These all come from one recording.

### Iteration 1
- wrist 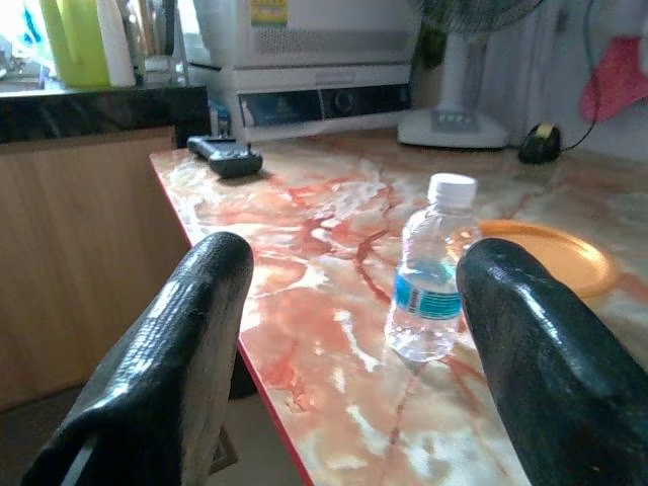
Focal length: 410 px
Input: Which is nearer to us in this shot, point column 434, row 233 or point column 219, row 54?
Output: point column 434, row 233
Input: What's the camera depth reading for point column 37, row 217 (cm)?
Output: 94.0
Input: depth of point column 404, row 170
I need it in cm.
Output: 72.0
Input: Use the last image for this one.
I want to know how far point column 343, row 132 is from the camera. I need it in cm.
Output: 100.8

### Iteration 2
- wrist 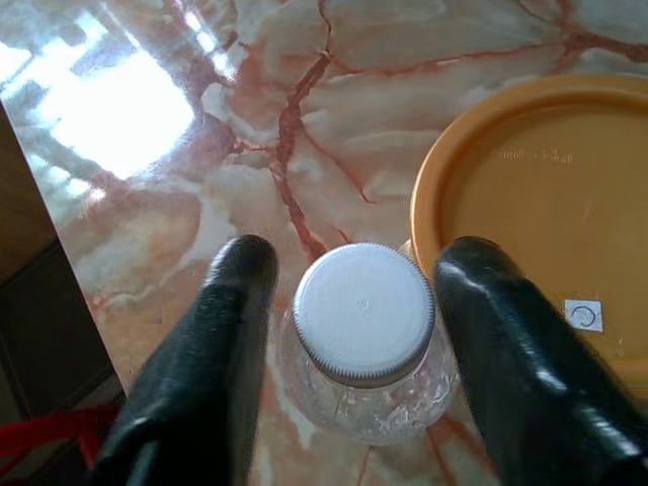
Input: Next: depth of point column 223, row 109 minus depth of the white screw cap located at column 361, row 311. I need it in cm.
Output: 18.6

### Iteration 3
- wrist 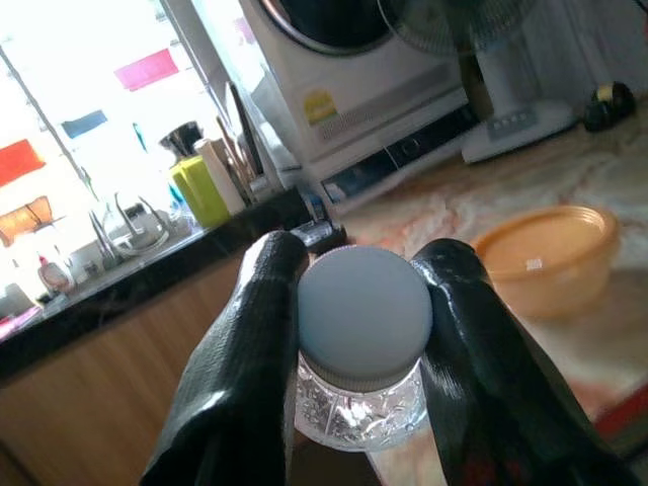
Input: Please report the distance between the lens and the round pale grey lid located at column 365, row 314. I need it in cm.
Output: 7.9
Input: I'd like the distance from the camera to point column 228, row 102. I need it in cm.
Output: 120.8
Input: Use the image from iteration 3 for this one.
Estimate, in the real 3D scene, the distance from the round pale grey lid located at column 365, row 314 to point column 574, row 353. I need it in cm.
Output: 30.0
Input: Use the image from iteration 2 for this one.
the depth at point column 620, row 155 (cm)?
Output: 15.6
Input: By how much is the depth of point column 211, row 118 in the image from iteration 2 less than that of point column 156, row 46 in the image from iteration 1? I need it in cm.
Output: 72.9
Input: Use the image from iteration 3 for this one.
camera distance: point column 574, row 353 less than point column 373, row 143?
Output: yes
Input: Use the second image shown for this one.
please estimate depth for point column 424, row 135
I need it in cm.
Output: 23.7
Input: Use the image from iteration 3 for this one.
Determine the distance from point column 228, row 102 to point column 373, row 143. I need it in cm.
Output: 45.0
